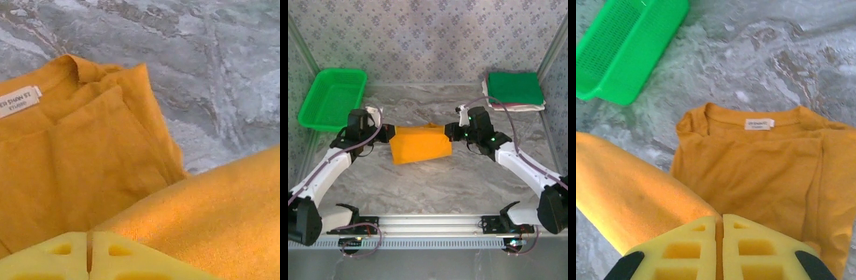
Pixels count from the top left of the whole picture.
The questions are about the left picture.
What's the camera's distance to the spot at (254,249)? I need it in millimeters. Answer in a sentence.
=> Seen from the camera, the spot at (254,249) lies at a depth of 141 mm.
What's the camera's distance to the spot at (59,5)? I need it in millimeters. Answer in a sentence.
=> Seen from the camera, the spot at (59,5) lies at a depth of 364 mm.
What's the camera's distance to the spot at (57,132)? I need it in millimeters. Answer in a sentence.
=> Seen from the camera, the spot at (57,132) lies at a depth of 300 mm.
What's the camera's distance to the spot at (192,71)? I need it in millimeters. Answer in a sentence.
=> Seen from the camera, the spot at (192,71) lies at a depth of 450 mm.
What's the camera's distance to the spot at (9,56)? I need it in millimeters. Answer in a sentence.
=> Seen from the camera, the spot at (9,56) lies at a depth of 310 mm.
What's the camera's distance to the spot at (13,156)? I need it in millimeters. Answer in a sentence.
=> Seen from the camera, the spot at (13,156) lies at a depth of 266 mm.
